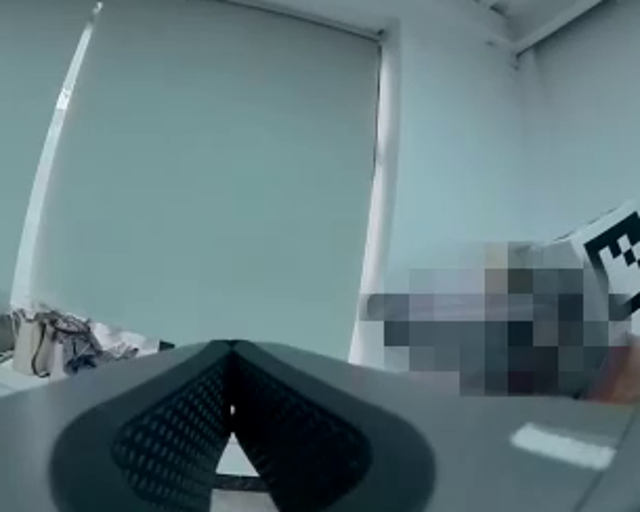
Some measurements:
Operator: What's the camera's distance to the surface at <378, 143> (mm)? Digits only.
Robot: 1754
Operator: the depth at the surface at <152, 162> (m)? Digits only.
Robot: 1.352
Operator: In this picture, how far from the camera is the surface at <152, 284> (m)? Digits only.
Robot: 1.396
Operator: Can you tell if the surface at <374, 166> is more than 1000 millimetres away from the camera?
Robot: Yes.
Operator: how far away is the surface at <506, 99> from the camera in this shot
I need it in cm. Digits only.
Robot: 190.0
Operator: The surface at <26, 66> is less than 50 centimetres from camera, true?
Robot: No.
